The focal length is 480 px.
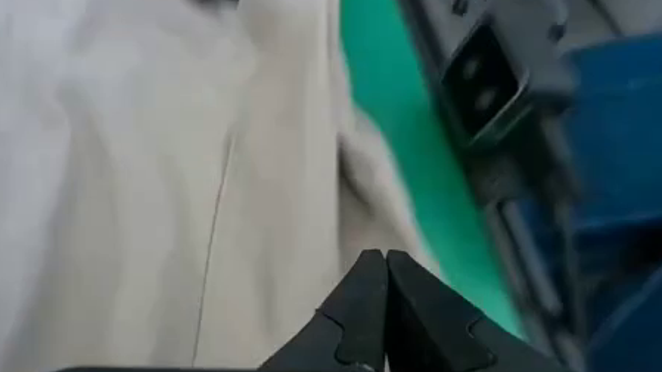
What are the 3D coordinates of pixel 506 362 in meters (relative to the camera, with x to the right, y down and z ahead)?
(0.022, 0.022, 0.059)

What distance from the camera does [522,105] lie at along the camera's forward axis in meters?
0.184

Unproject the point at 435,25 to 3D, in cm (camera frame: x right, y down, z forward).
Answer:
(6.1, -9.3, 27.9)

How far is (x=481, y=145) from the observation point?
20.3 centimetres

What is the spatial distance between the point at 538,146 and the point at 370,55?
0.101 meters

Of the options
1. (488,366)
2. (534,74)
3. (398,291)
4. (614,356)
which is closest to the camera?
(488,366)

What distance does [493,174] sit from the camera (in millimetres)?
206

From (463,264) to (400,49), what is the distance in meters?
0.125

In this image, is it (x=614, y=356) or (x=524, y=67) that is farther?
(x=614, y=356)

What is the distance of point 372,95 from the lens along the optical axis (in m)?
0.233

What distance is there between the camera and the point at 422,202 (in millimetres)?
205

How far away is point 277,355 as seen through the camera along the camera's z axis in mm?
61

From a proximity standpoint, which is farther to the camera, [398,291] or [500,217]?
[500,217]

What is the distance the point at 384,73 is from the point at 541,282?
0.407ft

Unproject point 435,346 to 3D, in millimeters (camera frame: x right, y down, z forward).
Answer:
(14, 21, 64)

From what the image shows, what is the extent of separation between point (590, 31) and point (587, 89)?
77.41 inches

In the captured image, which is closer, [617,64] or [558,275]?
[558,275]

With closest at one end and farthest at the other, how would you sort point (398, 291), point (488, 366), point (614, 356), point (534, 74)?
point (488, 366)
point (398, 291)
point (534, 74)
point (614, 356)

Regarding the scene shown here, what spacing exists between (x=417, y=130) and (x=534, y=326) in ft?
0.325

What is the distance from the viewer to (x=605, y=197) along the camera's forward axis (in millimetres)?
418

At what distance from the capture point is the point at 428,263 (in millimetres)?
185

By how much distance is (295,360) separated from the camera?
0.195 ft
